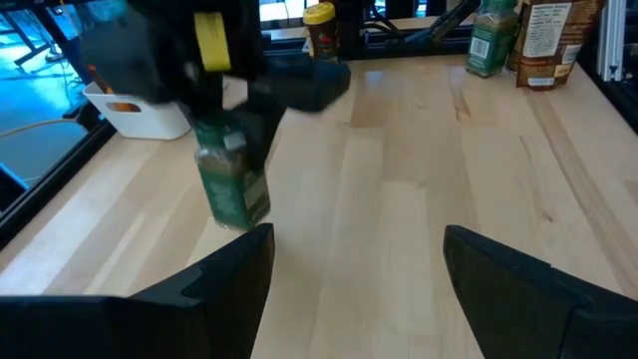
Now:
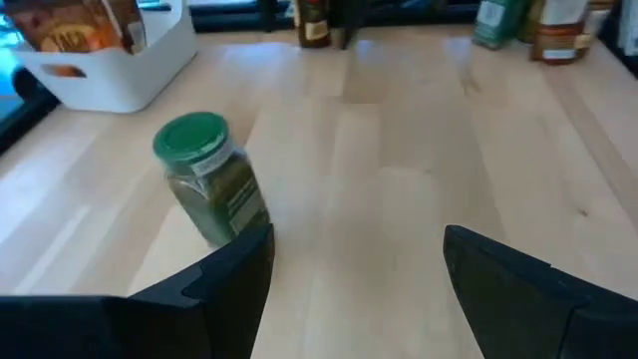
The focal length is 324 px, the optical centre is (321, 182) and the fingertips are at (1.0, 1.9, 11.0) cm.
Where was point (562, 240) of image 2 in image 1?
[530, 242]
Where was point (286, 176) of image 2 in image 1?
[301, 190]
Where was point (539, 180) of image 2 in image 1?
[515, 192]
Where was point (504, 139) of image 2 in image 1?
[488, 157]
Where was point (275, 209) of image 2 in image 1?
[291, 218]
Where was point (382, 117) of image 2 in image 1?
[384, 139]
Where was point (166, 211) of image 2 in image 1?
[206, 219]
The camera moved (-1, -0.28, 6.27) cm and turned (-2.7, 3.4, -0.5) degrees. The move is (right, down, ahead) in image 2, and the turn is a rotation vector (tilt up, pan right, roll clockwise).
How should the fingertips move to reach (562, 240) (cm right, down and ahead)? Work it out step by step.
Match in image 1: (530, 242)
Lens distortion: small
Corrected for the turn = (530, 242) rotated by (2.7, -3.4, 0.5) degrees = (502, 226)
Disparity in x = 502 - 562 = -60 px
Pixels from centre = 502 - 321 = 181 px
Depth = (focal length * move right - pixels from centre * move ahead) / disparity = (324 * (-1) - 181 * 6.27) / (-60) = (-324 - 1134.87) / (-60) = -1458.87 / (-60) = 24.3 cm
Right of the camera: about 18.4 cm
Down from the camera: about 4.4 cm
Offset = (right, down, depth) - fingertips = (18.4, 4.4, 24.3) - (1.0, 1.9, 11.0) = (17.4, 2.5, 13.3) cm
Would closing now pinch that exact spot? no
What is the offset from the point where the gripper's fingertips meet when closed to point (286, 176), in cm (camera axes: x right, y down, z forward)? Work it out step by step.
Match in image 1: (301, 190)
Lens distortion: small
Corrected for the turn = (301, 190) rotated by (2.7, -3.4, 0.5) degrees = (282, 174)
Disparity in x = 282 - 286 = -4 px, too small to triangulate
Depth: about 30.4 cm
Right of the camera = (x - centre x) * depth / focal length = (286 - 321) * 30.4 / 324 = -3.3 cm
Down from the camera = (y - centre y) * depth / focal length = (176 - 182) * 30.4 / 324 = -0.6 cm
Offset = (right, down, depth) - fingertips = (-3.3, -0.6, 30.4) - (1.0, 1.9, 11.0) = (-4.3, -2.5, 19.4) cm
Would closing now pinch that exact spot? no
